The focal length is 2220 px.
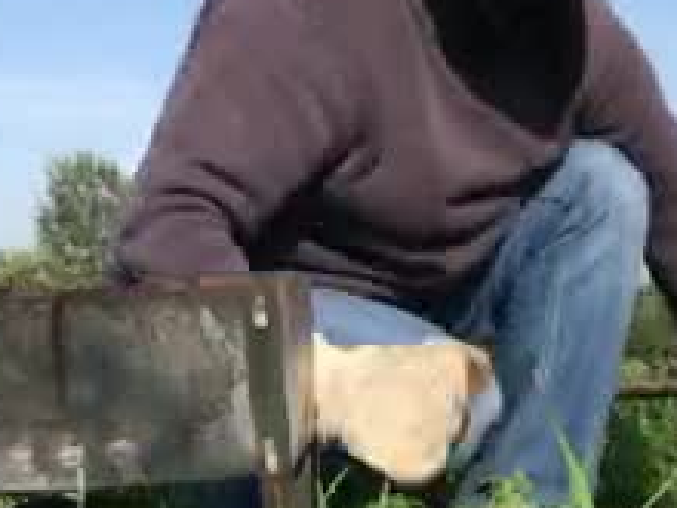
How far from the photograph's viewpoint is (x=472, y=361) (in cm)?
266

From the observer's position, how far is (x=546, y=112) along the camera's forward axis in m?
3.29

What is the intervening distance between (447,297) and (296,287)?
3.67 feet

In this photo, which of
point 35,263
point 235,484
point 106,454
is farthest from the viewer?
point 35,263

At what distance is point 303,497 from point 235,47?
0.77 metres

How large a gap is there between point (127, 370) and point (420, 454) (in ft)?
1.29

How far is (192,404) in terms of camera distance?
7.46 feet

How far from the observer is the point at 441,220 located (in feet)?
10.5

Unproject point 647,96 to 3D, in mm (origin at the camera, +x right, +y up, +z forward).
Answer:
(474, 240, 3418)

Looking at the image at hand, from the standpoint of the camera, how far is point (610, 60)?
131 inches

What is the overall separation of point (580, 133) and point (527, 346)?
35 centimetres

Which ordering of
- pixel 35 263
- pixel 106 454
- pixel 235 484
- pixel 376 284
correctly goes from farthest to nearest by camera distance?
pixel 35 263, pixel 376 284, pixel 235 484, pixel 106 454

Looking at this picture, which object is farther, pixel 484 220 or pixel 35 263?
pixel 35 263

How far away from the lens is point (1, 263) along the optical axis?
8.79 metres

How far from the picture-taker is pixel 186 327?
7.43ft

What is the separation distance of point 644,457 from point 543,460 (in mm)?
1137

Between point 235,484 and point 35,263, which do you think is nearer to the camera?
point 235,484

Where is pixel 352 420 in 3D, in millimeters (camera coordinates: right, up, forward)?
(15, -186, 2474)

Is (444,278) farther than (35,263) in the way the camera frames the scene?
No

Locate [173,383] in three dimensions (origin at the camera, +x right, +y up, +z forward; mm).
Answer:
(-169, -133, 2270)

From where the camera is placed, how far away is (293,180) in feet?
9.70

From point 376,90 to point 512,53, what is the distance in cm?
27

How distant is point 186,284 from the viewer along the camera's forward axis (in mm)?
2299
